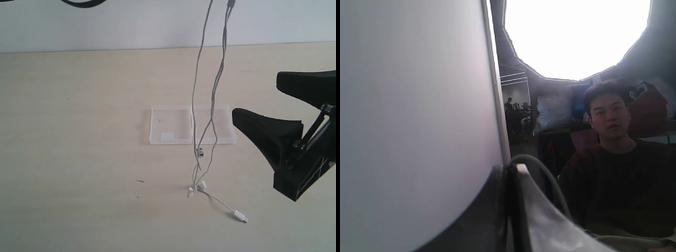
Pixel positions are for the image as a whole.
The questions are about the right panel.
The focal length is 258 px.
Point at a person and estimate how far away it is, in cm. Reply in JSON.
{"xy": [612, 157], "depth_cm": 123.8}
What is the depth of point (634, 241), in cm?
96.9
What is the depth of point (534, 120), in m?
4.15
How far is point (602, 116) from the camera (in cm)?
121.4
